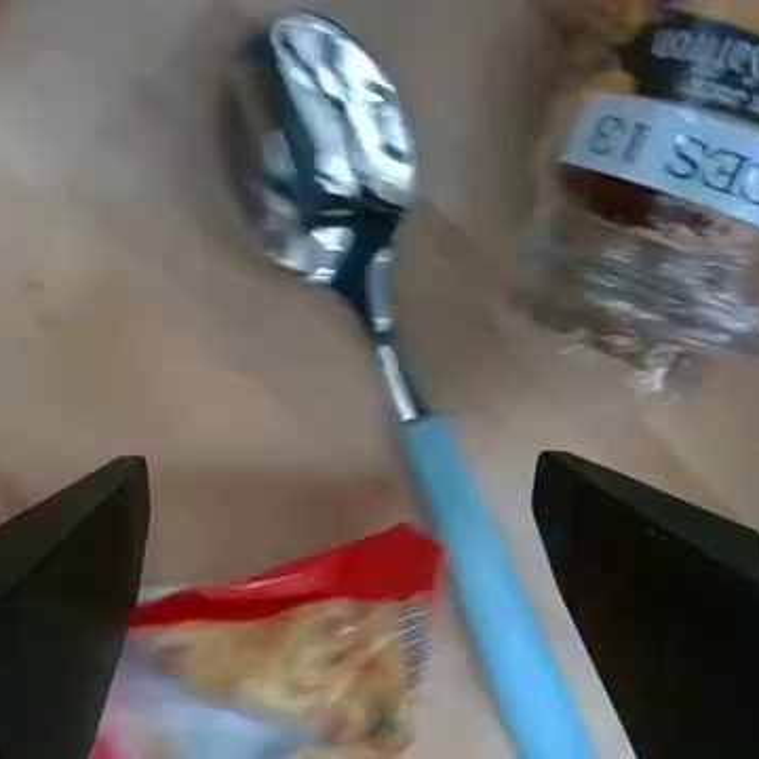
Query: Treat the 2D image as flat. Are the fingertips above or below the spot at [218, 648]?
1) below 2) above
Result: 2
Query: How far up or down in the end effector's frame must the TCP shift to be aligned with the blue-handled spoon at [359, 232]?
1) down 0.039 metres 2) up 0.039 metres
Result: 2
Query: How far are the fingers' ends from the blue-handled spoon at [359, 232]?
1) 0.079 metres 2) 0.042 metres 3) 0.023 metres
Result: 2
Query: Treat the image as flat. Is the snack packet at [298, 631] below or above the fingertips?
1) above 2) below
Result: 2
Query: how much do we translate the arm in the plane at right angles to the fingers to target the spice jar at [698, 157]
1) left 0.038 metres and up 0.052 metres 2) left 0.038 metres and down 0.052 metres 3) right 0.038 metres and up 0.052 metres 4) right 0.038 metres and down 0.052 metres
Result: 3
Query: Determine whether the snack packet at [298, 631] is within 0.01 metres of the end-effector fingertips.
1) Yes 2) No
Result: 2
